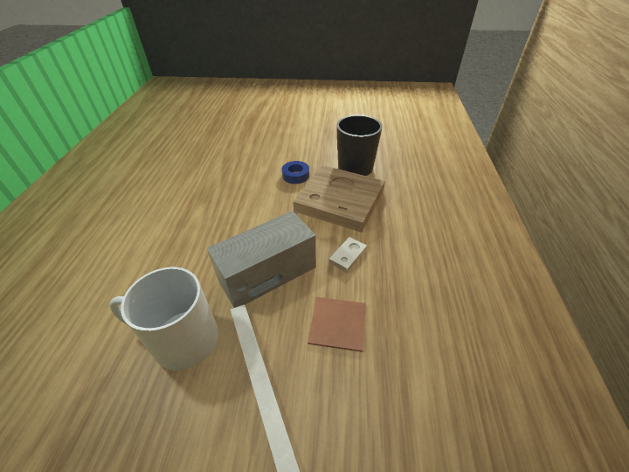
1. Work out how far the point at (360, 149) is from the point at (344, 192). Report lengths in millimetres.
97
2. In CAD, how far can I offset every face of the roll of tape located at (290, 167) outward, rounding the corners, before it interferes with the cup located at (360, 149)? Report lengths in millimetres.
66
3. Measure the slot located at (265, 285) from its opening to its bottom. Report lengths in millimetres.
14
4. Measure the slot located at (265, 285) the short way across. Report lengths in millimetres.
22
